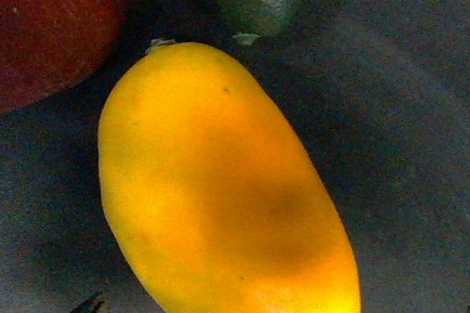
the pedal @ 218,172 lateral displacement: Not found
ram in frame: No
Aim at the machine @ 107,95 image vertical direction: No machine visible
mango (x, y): 227,227
